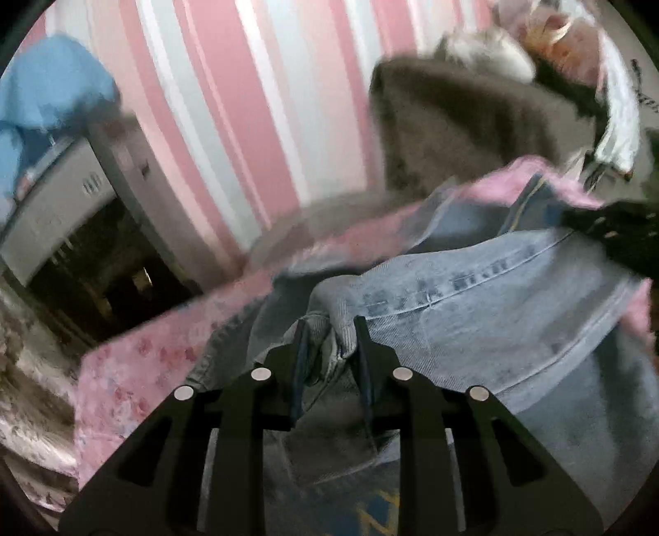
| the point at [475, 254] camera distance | 0.158 m |
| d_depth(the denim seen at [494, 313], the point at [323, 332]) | 0.035 m |
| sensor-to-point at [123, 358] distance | 0.265 m |
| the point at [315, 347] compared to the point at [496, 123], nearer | The point at [315, 347] |
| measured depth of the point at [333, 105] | 0.627 m |
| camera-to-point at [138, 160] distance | 0.382 m |
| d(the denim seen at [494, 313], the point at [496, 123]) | 0.430 m |
